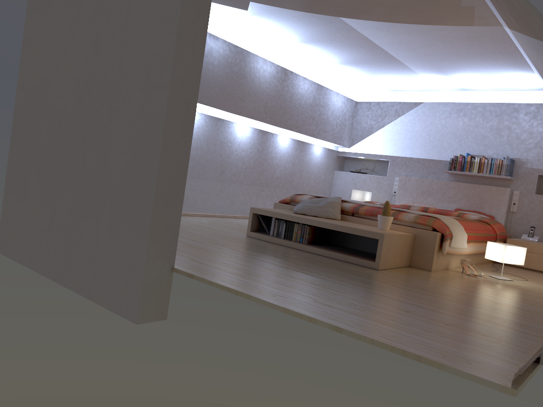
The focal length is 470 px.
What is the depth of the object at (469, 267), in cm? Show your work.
Edge pixels: (463, 259), (472, 276)
Actual size ≈ 18.4 cm
Size in pixels = √((472 - 463)² + (276 - 259)²) = 19 px
Distance = focal length × actual size / size in pixels = 470 × 18.4 / 19 = 455.2 cm
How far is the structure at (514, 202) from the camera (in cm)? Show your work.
Edge pixels: (516, 191), (513, 212)
Actual size ≈ 29.6 cm
Size in pixels = √((516 - 513)² + (212 - 191)²) = 21 px
Distance = focal length × actual size / size in pixels = 470 × 29.6 / 21 = 662.5 cm
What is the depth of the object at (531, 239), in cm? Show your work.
Edge pixels: (521, 236), (538, 239)
Actual size ≈ 22.1 cm
Size in pixels = √((538 - 521)² + (239 - 236)²) = 17 px
Distance = focal length × actual size / size in pixels = 470 × 22.1 / 17 = 611.0 cm
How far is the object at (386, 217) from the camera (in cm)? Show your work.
Edge pixels: (386, 200), (386, 231)
Actual size ≈ 28.0 cm
Size in pixels = 231 - 200 = 31 px
Distance = focal length × actual size / size in pixels = 470 × 28.0 / 31 = 424.5 cm
